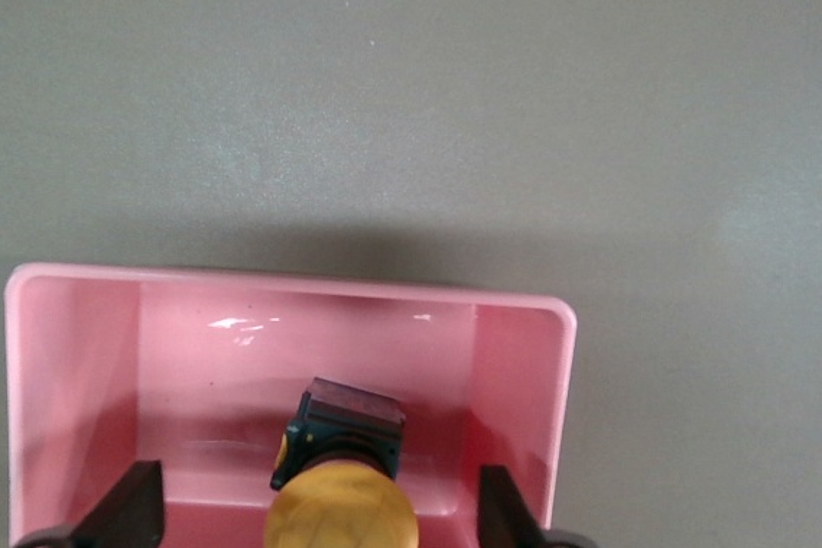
> The distance from the gripper fingertips to the yellow button at (338, 535) is what?
2.9 cm
